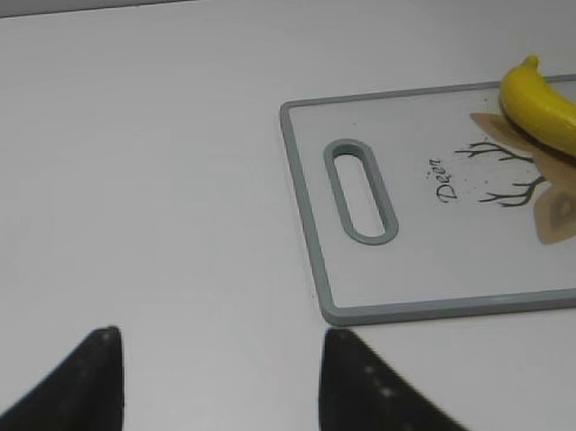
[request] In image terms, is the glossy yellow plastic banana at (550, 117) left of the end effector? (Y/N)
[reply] N.
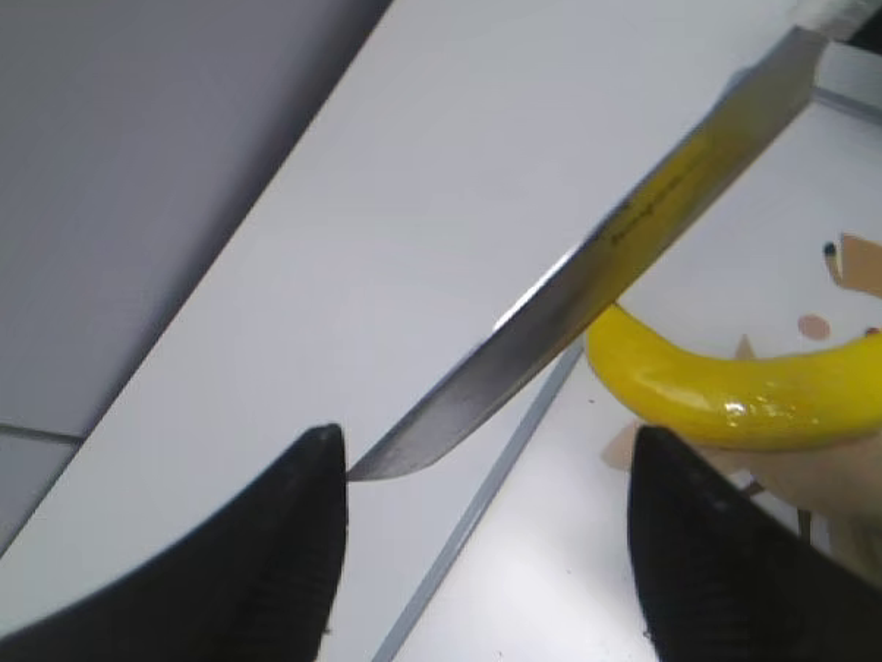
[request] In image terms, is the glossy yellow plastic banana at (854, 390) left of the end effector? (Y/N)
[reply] N.
